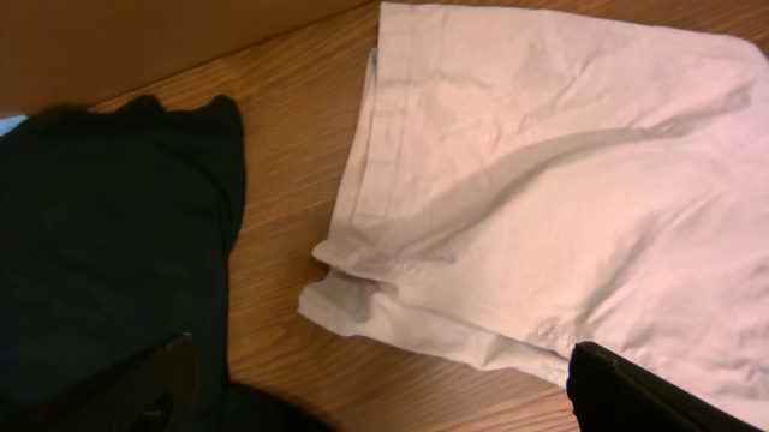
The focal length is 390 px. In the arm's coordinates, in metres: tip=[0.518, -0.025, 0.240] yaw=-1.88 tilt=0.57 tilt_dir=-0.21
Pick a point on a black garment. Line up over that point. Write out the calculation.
Black garment: pixel (124, 179)
Where the gripper would land: (402, 289)
Gap right in the picture ≈ -0.248 m
Gap up in the picture ≈ 0.093 m
Picture right, in the arm's axes = (cos(yaw), sin(yaw)) = (cos(-1.88), sin(-1.88)) = (-0.304, -0.953)
Picture up, in the arm's axes = (-sin(yaw), cos(yaw)) = (0.953, -0.304)
Move = gap right × picture right + gap up × picture up = -0.248 × (-0.304, -0.953) + 0.093 × (0.953, -0.304) = (0.164, 0.208) m
New position = tip + move = (0.518, -0.025) + (0.164, 0.208) = (0.682, 0.183) m
Length of the move = √(0.164² + 0.208²) = 0.265 m
Lined up already (within 0.02 m)? 0.265 ≥ 0.02, so no
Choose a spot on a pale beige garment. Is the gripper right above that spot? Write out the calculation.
Pale beige garment: pixel (550, 222)
Where the gripper would land: (402, 289)
Gap right in the picture ≈ 0.126 m
Gap up in the picture ≈ 0.057 m
Picture right, in the arm's axes = (cos(yaw), sin(yaw)) = (cos(-1.88), sin(-1.88)) = (-0.304, -0.953)
Picture up, in the arm's axes = (-sin(yaw), cos(yaw)) = (0.953, -0.304)
Move = gap right × picture right + gap up × picture up = 0.126 × (-0.304, -0.953) + 0.057 × (0.953, -0.304) = (0.016, -0.137) m
New position = tip + move = (0.518, -0.025) + (0.016, -0.137) = (0.534, -0.162) m
Length of the move = √(0.016² + (-0.137)²) = 0.138 m
Lined up (within 0.02 m)? 0.138 ≥ 0.02, so no
